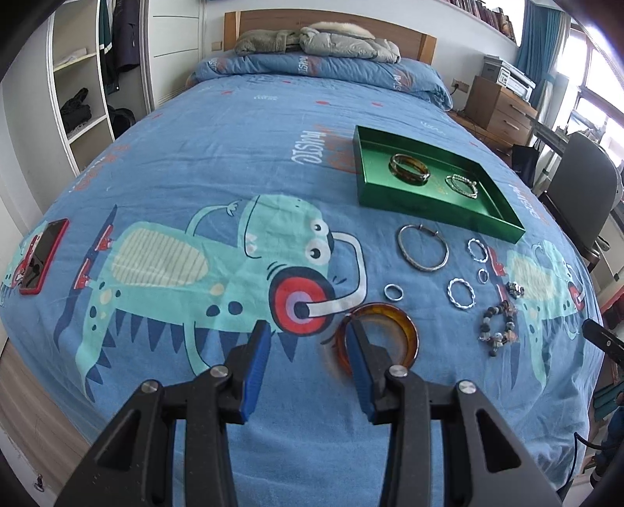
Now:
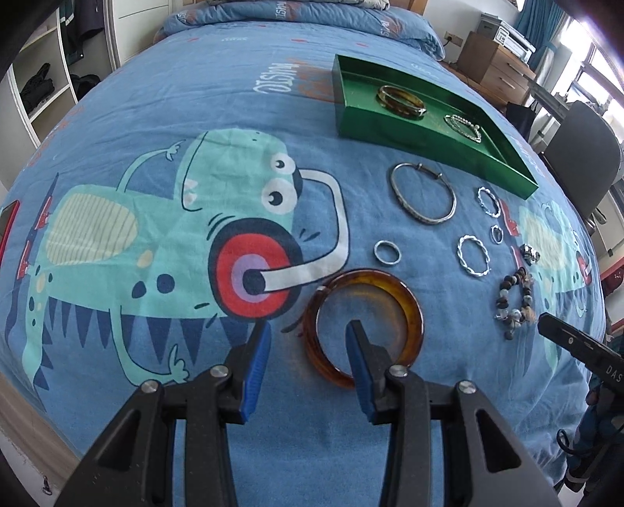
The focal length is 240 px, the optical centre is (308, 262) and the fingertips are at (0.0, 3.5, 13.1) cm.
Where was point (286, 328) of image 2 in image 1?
[324, 341]
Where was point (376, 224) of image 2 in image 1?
[386, 272]
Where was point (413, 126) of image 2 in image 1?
[417, 196]
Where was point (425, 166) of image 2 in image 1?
[425, 226]
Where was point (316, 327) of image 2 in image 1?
[344, 341]
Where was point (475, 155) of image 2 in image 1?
[468, 212]
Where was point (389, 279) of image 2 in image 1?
[394, 310]
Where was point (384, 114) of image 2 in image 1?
[394, 187]
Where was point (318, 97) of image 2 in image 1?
[343, 168]
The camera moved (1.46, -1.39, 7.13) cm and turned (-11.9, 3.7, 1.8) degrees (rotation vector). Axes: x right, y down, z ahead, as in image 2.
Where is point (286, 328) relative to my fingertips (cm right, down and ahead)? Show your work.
Match in image 1: (324, 341)
Lens distortion: small
With the camera's turn undone = (324, 341) rotated by (11.9, -3.7, -1.8) degrees = (310, 288)
Parallax in y = 288 - 328 = -40 px
Pixels from centre = 288 - 262 = 26 px
Depth = (focal length × move down - pixels from centre × move ahead) / parallax = (240 × (-1.39) - 26 × 7.13) / (-40) = (-333.6 - 185.38) / (-40) = -518.98 / (-40) = 13.0 cm
Right of the camera ≈ -1.3 cm
Down from the camera ≈ 3.7 cm
From the fingertips = (right, down, depth) - fingertips = (-1.3, 3.7, 13.0) - (0.0, 3.5, 13.1) = (-1.3, 0.2, -0.1) cm
Is that point where the fingertips would close? yes
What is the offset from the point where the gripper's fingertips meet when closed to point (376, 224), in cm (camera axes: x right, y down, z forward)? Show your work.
Match in image 1: (386, 272)
Lens distortion: small
With the camera's turn undone = (386, 272) rotated by (11.9, -3.7, -1.8) degrees = (370, 220)
Parallax in x = 370 - 376 = -6 px, too small to triangulate
Estimated depth ≈ 17.6 cm
Right of the camera ≈ 5.2 cm
Down from the camera ≈ -2.9 cm
From the fingertips = (right, down, depth) - fingertips = (5.2, -2.9, 17.6) - (0.0, 3.5, 13.1) = (5.2, -6.4, 4.5) cm
Is that point where the fingertips would close? no
